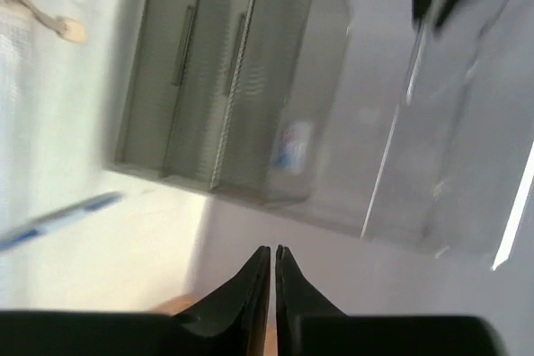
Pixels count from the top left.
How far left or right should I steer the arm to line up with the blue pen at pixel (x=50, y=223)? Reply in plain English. The left/right gap between the gripper fingers and the blue pen at pixel (x=50, y=223) measures 186 millimeters left.
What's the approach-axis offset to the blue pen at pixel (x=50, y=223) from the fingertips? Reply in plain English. Moving straight along its axis, the tool tip reaches the level of the blue pen at pixel (x=50, y=223) after 90 millimeters.
